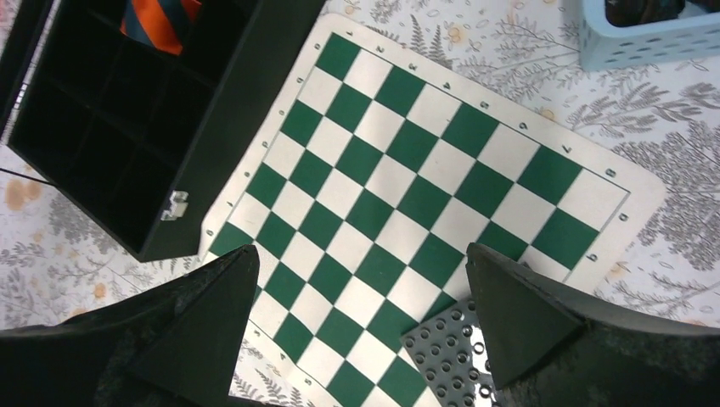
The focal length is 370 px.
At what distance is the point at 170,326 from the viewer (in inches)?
3.29

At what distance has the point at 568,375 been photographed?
7.6 cm

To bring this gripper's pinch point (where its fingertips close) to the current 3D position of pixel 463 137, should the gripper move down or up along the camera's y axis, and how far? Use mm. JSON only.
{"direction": "up", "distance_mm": 79}

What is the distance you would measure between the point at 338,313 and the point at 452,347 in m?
0.110

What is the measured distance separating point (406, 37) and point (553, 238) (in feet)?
0.718

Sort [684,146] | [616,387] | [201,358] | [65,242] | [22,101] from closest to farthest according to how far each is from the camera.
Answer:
1. [616,387]
2. [201,358]
3. [684,146]
4. [22,101]
5. [65,242]

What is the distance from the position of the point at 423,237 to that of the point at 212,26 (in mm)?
288

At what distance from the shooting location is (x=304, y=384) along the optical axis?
36.5cm

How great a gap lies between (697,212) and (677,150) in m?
0.047

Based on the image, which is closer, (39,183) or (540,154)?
(540,154)

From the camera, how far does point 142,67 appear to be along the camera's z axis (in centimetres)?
38.2

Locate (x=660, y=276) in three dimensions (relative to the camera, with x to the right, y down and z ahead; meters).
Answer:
(0.222, 0.052, 0.272)

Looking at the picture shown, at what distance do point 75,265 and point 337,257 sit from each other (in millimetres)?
379

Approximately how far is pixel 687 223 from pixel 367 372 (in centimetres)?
28.6

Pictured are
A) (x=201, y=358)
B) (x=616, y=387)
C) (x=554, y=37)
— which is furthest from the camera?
(x=554, y=37)

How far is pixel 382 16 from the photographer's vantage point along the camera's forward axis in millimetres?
345

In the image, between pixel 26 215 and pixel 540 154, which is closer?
pixel 540 154

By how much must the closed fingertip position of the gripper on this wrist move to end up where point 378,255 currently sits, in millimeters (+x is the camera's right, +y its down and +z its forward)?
(14, 26, 193)

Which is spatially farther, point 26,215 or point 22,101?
point 26,215

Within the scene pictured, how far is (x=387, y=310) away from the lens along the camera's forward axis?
0.339 meters

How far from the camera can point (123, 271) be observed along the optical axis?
1.480 feet

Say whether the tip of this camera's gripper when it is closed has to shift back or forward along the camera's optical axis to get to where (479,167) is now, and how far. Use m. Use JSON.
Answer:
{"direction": "forward", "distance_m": 0.165}

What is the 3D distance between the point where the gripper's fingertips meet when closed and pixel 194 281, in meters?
0.066

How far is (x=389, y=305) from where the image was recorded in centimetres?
33.8

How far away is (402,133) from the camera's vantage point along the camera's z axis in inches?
13.26

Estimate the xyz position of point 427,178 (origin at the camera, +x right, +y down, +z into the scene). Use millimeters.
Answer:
(57, -26, 329)

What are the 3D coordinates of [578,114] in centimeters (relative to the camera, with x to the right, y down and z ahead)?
(17.2, -7.5, 29.0)
